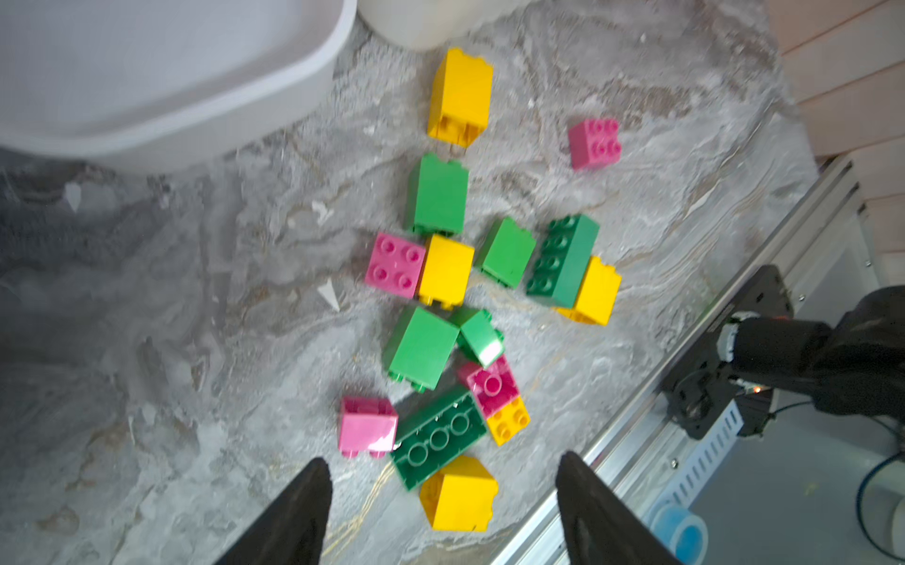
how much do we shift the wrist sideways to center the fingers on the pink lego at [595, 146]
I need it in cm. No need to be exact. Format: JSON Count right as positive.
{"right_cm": 12}

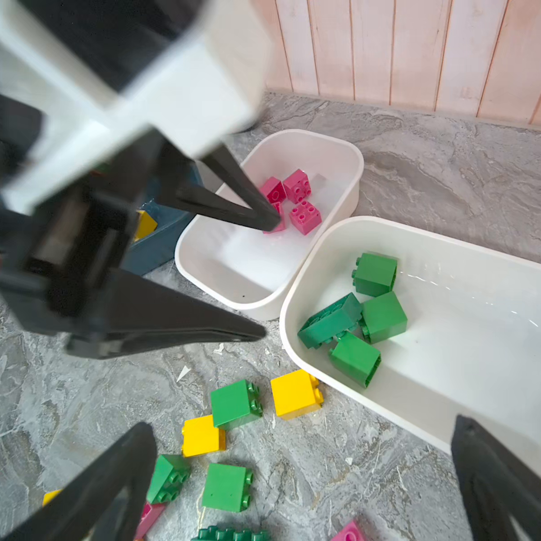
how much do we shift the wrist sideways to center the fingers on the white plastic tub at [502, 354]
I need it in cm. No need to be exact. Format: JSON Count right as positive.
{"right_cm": 19}

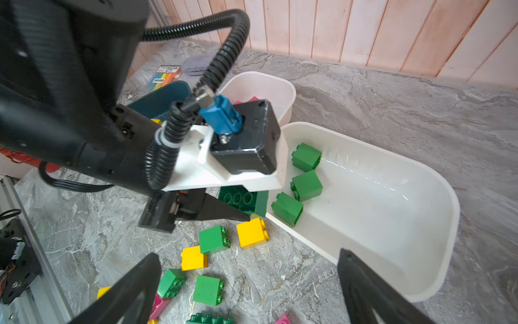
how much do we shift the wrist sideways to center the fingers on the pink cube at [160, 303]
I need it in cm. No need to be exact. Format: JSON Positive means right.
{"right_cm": -13}

